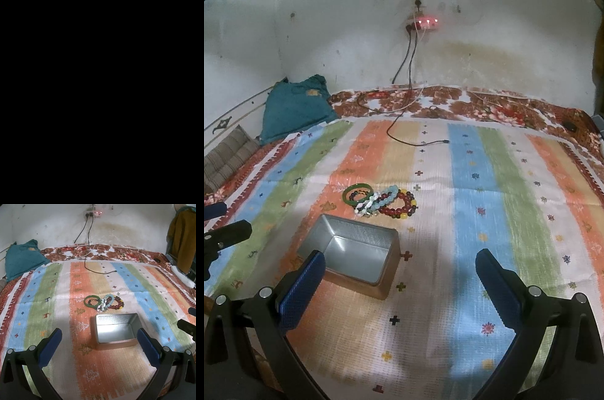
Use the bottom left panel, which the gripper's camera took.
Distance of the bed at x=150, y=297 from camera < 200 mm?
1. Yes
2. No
2.

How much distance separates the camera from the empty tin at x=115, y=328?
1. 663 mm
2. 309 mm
2.

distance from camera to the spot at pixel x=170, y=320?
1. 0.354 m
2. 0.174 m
1.

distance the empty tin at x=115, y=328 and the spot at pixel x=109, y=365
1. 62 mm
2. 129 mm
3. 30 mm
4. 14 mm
2.

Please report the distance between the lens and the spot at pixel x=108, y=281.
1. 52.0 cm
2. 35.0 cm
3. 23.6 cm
1.

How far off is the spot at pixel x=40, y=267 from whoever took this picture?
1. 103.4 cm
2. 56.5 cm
2.

